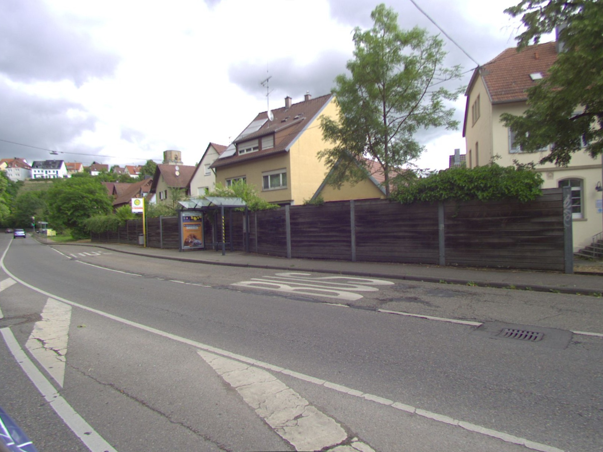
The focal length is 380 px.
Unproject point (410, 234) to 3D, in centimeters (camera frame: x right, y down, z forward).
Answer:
(338, 27, 1180)

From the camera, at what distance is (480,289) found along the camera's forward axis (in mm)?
8088

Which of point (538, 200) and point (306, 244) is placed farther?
point (306, 244)

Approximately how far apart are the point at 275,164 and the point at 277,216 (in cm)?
1377

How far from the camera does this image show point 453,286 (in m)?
8.58

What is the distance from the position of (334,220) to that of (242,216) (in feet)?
23.0

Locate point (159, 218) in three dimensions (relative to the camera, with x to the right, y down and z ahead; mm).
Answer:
(-9289, -482, 24299)

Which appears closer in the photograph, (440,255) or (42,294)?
(42,294)

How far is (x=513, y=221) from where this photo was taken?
1005 centimetres

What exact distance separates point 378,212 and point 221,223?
10802mm

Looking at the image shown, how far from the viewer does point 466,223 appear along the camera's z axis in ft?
35.3

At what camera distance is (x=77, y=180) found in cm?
4276

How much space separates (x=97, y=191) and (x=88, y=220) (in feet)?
13.2

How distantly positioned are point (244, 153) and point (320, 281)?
23467 mm

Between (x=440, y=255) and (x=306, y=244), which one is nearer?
(x=440, y=255)

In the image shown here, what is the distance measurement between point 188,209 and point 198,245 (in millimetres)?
3806

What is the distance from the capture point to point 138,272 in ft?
45.7

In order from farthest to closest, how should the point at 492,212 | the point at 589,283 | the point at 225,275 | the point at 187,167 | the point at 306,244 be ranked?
the point at 187,167, the point at 306,244, the point at 225,275, the point at 492,212, the point at 589,283

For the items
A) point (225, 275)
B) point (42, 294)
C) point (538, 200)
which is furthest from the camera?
point (225, 275)

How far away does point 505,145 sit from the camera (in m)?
21.3

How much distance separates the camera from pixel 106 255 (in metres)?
22.5

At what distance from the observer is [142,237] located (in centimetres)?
2629

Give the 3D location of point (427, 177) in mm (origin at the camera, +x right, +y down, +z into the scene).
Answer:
(4129, -1554, 12489)
